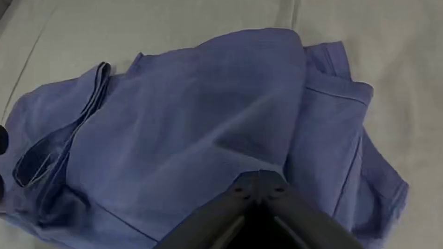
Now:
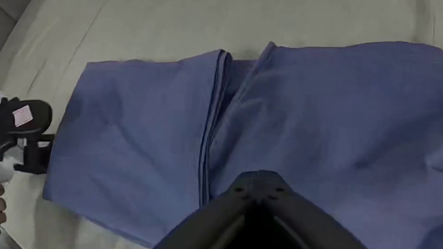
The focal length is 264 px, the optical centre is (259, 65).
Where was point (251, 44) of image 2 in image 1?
[134, 57]
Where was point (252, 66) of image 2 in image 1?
[123, 75]
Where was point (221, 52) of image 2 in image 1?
[102, 64]
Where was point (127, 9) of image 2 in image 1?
[52, 42]
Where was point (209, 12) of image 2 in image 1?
[108, 35]
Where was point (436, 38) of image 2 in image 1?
[297, 22]
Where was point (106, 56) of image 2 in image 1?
[36, 86]
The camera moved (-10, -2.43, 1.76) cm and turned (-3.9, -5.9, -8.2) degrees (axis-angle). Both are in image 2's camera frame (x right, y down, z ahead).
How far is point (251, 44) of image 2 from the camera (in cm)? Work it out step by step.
In image 1: (134, 57)
Lens distortion: too large to triangulate
Estimated depth: about 27.5 cm
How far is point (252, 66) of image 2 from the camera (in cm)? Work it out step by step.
In image 1: (123, 75)
Lens distortion: too large to triangulate
Estimated depth: about 24.5 cm
